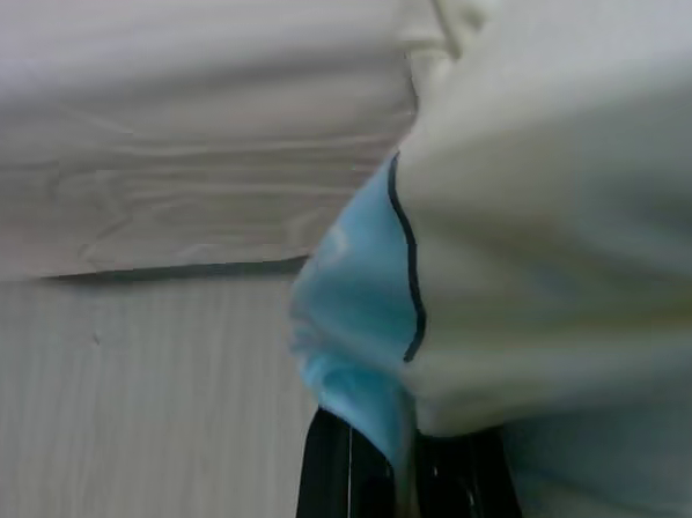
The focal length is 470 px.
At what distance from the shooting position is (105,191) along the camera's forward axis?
461 millimetres

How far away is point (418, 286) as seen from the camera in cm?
7.0

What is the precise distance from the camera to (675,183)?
0.253 feet

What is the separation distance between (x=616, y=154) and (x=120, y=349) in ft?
2.968

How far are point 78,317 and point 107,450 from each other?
0.803 feet

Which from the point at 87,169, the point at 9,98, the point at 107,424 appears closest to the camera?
the point at 9,98

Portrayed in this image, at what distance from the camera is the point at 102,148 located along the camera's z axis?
0.369 metres

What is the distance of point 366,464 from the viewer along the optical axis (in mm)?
67

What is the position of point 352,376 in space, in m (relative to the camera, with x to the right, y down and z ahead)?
(0.001, 0.018, 0.072)

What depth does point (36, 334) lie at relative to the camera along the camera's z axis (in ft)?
2.945

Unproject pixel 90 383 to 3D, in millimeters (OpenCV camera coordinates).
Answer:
(-456, 222, 849)

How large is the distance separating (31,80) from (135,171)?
115 millimetres

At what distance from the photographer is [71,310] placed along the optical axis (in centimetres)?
88.5

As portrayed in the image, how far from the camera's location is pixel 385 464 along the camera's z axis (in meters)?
0.068

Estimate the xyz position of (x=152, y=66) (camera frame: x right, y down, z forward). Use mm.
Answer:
(-110, -110, 270)

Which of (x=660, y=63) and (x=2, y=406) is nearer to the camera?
(x=660, y=63)

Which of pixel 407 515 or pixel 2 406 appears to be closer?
pixel 407 515

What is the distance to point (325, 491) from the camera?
0.066 meters

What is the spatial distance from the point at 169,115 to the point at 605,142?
291 millimetres

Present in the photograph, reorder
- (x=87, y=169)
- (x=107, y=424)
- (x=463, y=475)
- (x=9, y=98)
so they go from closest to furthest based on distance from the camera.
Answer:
1. (x=463, y=475)
2. (x=9, y=98)
3. (x=87, y=169)
4. (x=107, y=424)

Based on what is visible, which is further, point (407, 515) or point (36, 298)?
point (36, 298)

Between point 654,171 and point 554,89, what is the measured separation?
0.072ft

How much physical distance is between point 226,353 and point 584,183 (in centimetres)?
76.6
